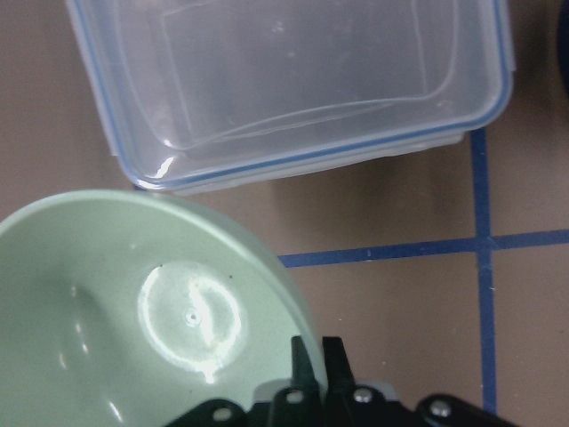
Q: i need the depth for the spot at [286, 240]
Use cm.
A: Approx. 29.9 cm
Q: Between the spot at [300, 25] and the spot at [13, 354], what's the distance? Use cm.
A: Approx. 23.9 cm
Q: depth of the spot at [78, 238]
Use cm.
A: Approx. 17.3 cm
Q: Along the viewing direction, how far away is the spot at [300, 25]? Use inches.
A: Approx. 10.4 in
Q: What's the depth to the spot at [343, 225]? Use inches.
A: Approx. 11.5 in
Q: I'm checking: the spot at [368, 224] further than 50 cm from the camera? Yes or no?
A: No
